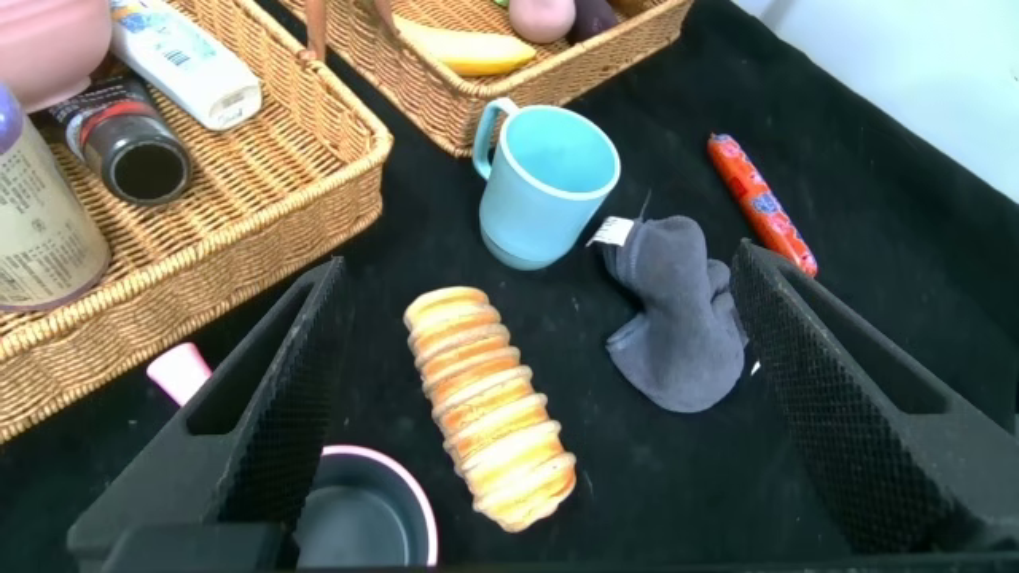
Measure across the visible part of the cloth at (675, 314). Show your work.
Actual span ~ 14.0 cm
Endpoints: (670, 218), (680, 411)
Apparent span = sqrt((680 - 670)**2 + (411 - 218)**2) = 193 px
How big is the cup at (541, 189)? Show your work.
Actual span ~ 11.3 cm
Endpoints: (528, 269), (555, 107)
Apparent span = sqrt((555 - 528)**2 + (269 - 107)**2) = 164 px
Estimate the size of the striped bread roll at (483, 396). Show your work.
Actual span ~ 14.1 cm
Endpoints: (433, 291), (540, 517)
Apparent span = sqrt((540 - 433)**2 + (517 - 291)**2) = 250 px
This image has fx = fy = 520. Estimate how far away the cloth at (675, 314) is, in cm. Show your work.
Depth = focal length * actual span / apparent span = 520 * 14.0 / 193 = 37.7 cm
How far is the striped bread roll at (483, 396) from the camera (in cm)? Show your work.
Depth = focal length * actual span / apparent span = 520 * 14.1 / 250 = 29.3 cm
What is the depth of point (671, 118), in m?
0.53
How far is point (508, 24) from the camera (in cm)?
53.8
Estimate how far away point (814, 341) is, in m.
0.09
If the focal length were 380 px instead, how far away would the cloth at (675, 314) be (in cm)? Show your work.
Depth = focal length * actual span / apparent span = 380 * 14.0 / 193 = 27.6 cm
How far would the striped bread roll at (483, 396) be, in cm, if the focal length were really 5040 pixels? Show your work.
Depth = focal length * actual span / apparent span = 5040 * 14.1 / 250 = 284.3 cm
